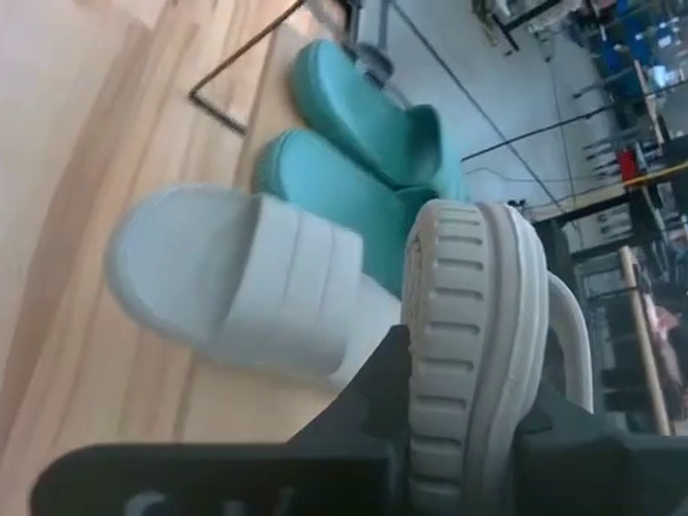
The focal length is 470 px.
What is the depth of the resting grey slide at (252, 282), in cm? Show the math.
Real size ≈ 9.6 cm
Edge pixels: (220, 360), (286, 204)
Size in the image = √((286 - 220)² + (360 - 204)²) = 169 px
Distance from the camera = focal length × real size / size in the image = 470 × 9.6 / 169 = 26.7 cm
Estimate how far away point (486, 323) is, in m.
0.07
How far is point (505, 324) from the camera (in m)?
0.07
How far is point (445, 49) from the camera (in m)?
3.61
